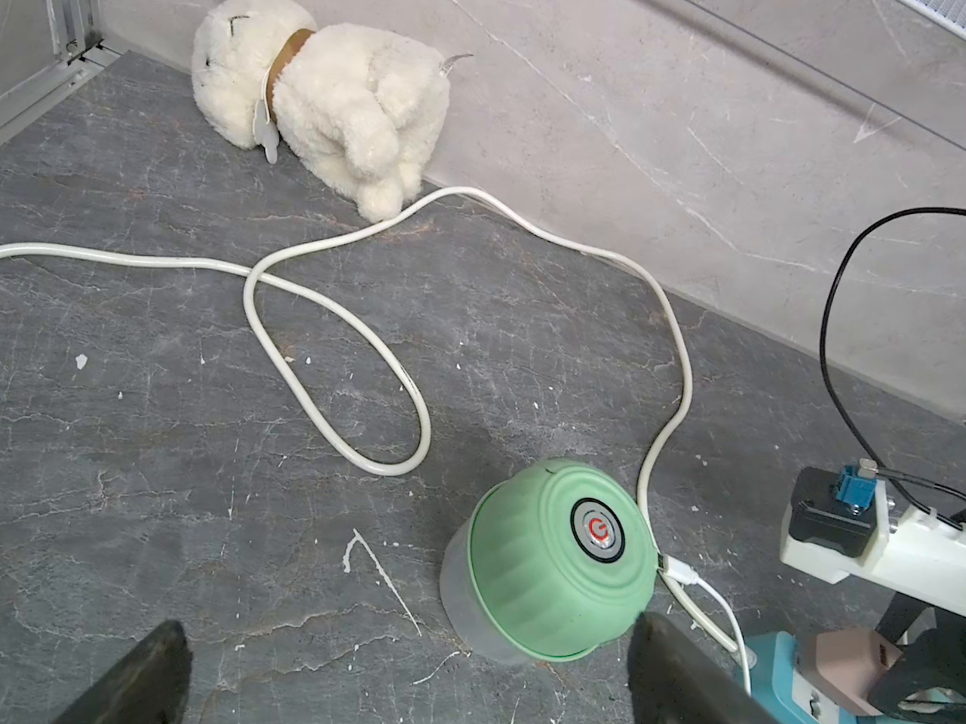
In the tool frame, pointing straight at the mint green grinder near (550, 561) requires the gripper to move down.
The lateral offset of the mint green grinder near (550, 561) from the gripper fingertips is 63 millimeters to the right.
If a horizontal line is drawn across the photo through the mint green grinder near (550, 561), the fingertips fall below it.
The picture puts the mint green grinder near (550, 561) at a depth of 229 millimeters.
